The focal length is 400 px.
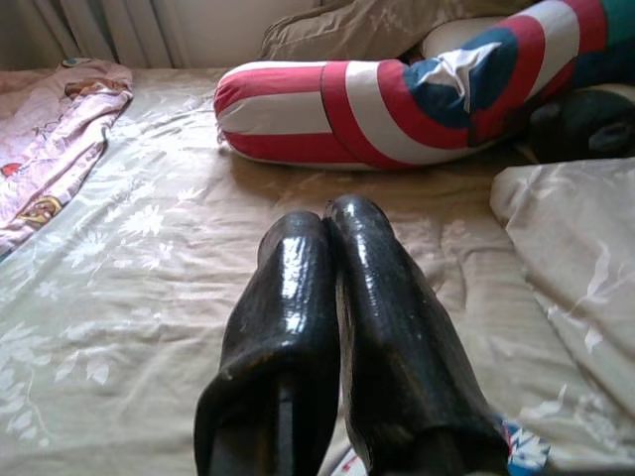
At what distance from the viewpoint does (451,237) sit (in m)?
0.641

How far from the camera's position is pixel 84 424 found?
1.358 feet

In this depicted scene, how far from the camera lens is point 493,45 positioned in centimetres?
69.4

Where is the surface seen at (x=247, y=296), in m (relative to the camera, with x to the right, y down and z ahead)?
(-0.011, 0.010, 0.068)

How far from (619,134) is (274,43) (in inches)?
37.66

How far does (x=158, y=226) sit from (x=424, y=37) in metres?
0.922

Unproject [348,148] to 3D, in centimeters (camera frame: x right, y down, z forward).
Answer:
(6.4, -16.0, 73.0)

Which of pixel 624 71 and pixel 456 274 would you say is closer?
pixel 456 274

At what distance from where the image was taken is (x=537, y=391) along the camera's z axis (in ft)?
1.381

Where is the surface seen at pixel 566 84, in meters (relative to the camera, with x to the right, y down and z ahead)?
(0.445, -0.266, 0.692)

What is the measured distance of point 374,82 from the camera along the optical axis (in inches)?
27.30

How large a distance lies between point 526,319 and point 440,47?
31.78 inches

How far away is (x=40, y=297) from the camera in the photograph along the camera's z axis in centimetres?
55.7

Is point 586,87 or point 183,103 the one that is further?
point 183,103

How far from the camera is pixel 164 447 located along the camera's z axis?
39.4 cm

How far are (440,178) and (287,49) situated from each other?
2.341 ft

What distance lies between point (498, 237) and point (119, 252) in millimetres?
605

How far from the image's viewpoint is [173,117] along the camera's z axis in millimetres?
1056

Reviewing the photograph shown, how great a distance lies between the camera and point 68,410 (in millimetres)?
428

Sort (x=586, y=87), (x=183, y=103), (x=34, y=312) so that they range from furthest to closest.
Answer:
1. (x=183, y=103)
2. (x=586, y=87)
3. (x=34, y=312)

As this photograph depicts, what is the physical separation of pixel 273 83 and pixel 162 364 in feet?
1.709

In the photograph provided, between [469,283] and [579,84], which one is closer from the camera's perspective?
[469,283]

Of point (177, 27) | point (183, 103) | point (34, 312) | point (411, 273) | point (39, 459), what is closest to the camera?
point (411, 273)
